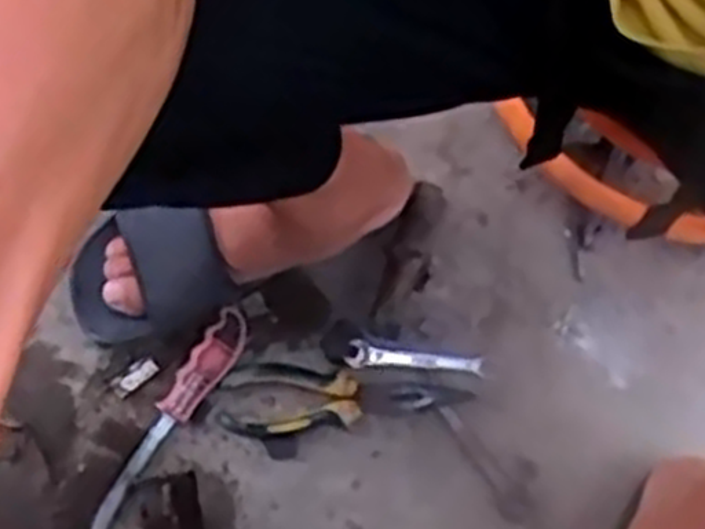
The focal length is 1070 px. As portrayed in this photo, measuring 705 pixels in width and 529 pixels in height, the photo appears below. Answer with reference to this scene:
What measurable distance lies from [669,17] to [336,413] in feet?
1.418

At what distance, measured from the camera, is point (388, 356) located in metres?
0.850

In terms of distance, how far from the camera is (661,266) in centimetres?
88.8

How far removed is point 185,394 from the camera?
827mm

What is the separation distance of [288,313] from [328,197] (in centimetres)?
16.6

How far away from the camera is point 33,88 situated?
30.8 cm

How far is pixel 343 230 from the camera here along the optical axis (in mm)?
789

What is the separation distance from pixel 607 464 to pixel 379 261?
9.30 inches

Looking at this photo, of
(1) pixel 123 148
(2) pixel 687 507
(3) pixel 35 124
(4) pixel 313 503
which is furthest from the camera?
(4) pixel 313 503

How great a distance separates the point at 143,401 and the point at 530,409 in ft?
0.996

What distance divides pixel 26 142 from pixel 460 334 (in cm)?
58.8

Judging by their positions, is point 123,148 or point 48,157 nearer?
point 48,157

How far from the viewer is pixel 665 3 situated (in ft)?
1.642

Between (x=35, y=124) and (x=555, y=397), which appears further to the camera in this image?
(x=555, y=397)

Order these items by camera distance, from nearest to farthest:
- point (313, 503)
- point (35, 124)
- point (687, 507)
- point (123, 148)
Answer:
point (35, 124) < point (123, 148) < point (687, 507) < point (313, 503)

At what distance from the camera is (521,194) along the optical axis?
89.4 cm

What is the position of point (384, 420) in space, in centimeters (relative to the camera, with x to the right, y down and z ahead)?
(2.4, 12.2, 84.6)

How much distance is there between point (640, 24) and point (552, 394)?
41.4 centimetres

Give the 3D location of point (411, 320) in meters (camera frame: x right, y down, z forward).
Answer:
(0.046, 0.044, 0.858)

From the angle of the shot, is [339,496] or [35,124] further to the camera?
[339,496]

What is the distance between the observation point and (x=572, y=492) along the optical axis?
0.843 metres

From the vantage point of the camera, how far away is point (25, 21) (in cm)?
30.6

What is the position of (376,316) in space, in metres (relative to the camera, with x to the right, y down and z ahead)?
(0.018, 0.041, 0.852)
